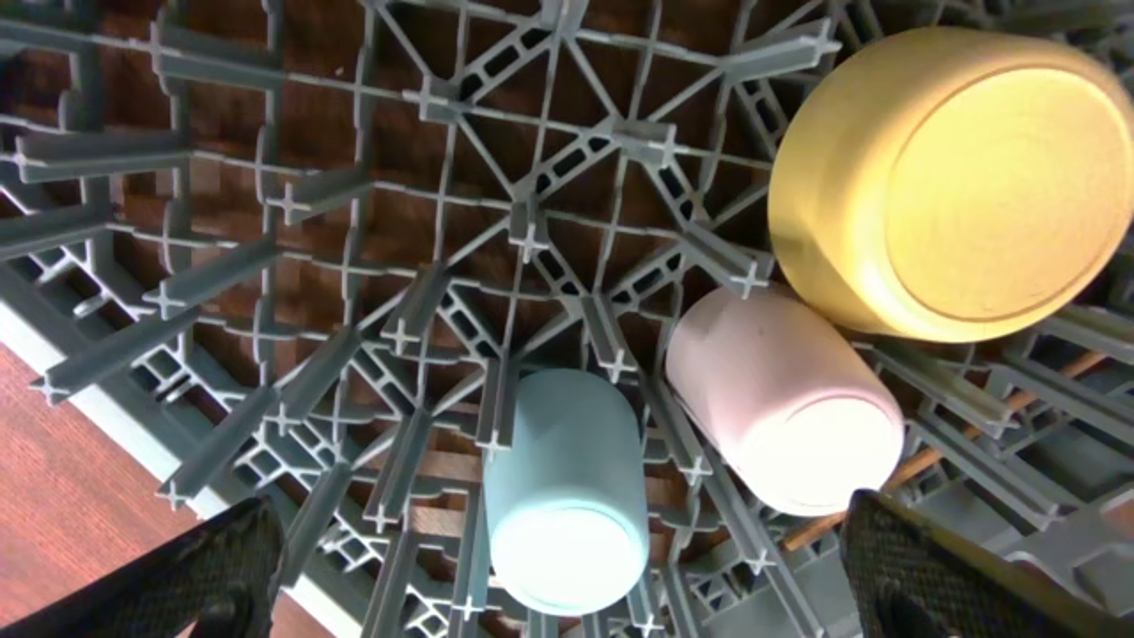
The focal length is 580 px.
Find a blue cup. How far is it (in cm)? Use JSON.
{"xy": [566, 497], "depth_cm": 19.6}
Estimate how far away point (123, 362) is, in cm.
21.4
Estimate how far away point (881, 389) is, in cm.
19.1
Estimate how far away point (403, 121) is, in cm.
24.4
